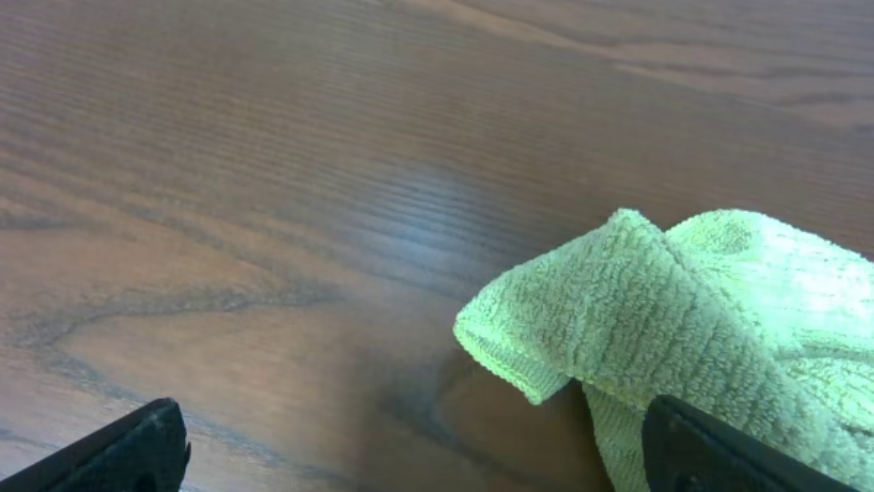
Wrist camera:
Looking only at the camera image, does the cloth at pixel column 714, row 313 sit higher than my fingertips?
Yes
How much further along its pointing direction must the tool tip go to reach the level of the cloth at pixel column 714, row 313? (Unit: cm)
3.5cm
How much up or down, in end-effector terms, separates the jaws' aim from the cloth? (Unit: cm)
Up by 0.8cm
